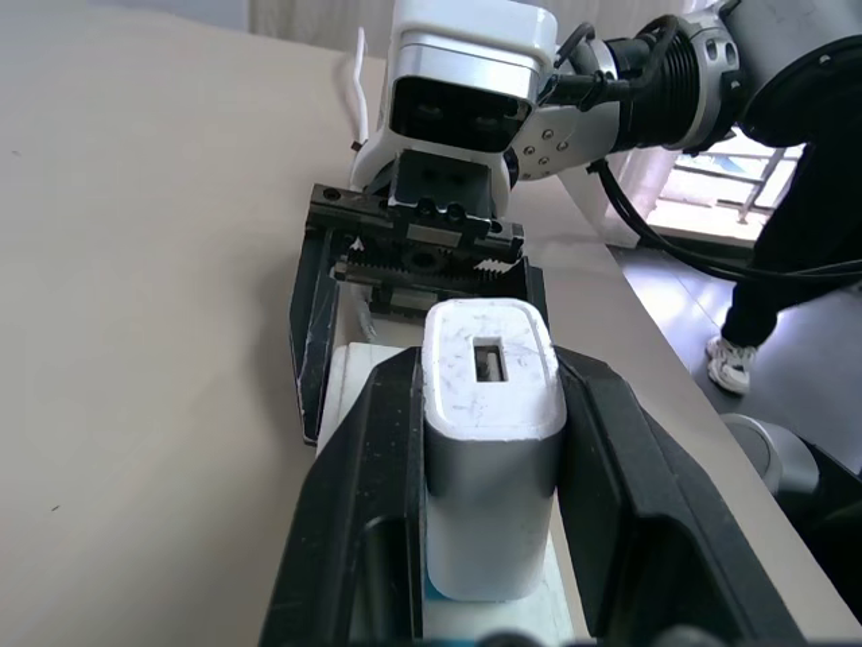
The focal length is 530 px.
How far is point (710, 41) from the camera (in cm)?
24.6
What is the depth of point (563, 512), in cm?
8.5
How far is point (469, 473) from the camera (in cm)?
8.2
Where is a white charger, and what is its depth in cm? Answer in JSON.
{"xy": [490, 457], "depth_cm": 7.9}
